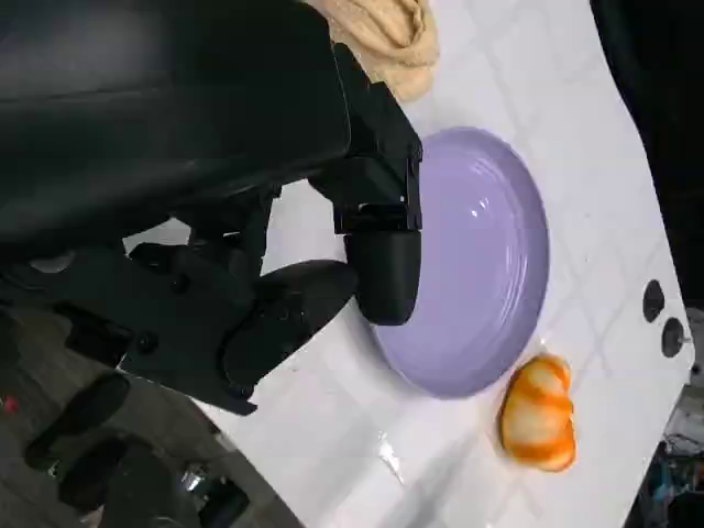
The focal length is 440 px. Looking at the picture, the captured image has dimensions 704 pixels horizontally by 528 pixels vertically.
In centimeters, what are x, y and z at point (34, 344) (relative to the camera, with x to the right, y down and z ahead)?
(-68.7, 16.9, 91.0)

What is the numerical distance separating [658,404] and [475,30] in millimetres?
556

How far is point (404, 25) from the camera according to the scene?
0.704 ft

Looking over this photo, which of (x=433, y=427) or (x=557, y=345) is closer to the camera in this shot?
(x=433, y=427)

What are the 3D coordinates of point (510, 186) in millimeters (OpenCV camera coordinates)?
(123, -64, 348)

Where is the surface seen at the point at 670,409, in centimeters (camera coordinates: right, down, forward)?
(44.9, 20.8, 61.5)

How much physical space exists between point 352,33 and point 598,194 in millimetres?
365

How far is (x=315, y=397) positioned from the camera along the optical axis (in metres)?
0.277

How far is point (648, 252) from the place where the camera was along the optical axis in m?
0.541

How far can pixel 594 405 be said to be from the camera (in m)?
0.486

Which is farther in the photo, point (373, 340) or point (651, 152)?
point (651, 152)

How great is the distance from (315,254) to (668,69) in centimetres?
68.9

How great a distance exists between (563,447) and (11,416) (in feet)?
3.465

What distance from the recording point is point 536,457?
369 mm

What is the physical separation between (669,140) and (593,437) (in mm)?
517

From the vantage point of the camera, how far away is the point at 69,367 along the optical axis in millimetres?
948

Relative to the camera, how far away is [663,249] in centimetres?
56.7

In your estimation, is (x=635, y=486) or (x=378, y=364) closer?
(x=378, y=364)

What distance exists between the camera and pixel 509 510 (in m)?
0.406

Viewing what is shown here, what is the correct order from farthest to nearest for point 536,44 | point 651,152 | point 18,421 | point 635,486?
point 18,421 → point 651,152 → point 635,486 → point 536,44

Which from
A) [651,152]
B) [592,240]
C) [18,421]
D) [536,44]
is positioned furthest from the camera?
[18,421]

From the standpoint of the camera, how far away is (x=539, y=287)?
36.8 centimetres

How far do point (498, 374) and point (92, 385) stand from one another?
37.55 inches
